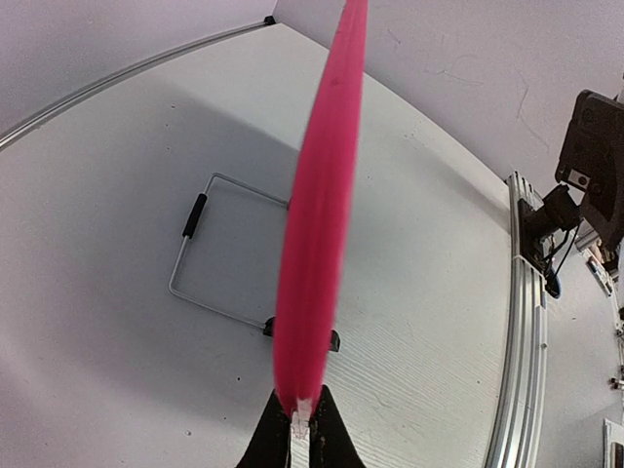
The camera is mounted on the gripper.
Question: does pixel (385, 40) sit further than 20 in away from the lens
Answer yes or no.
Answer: yes

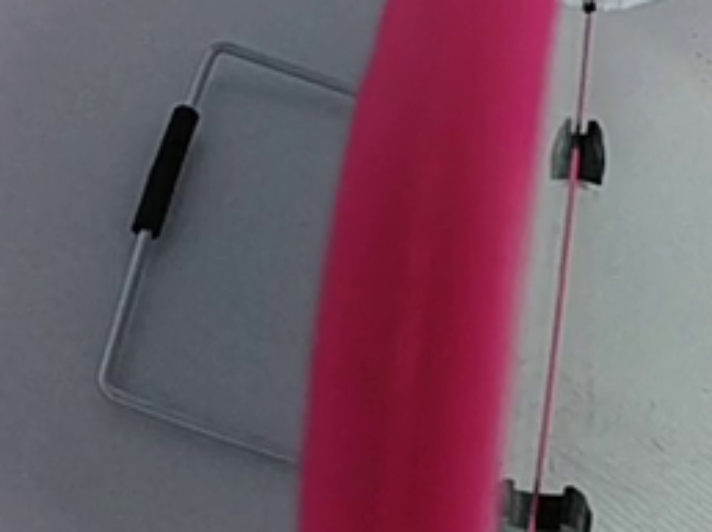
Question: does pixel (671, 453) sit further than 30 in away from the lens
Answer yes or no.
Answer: no

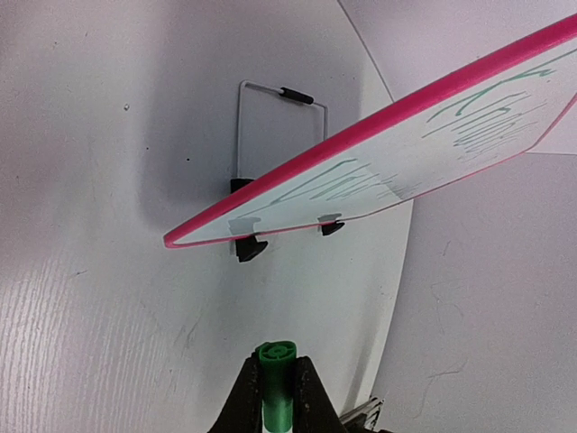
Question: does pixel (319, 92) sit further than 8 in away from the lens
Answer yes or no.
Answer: yes

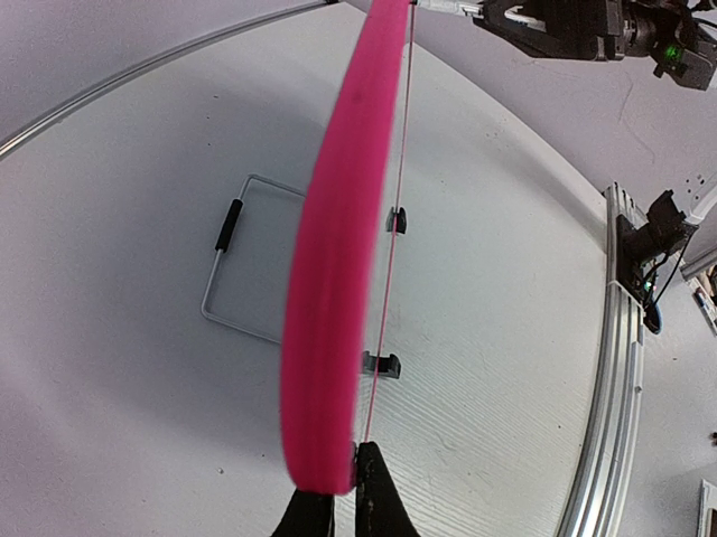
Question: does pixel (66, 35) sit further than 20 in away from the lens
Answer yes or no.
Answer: no

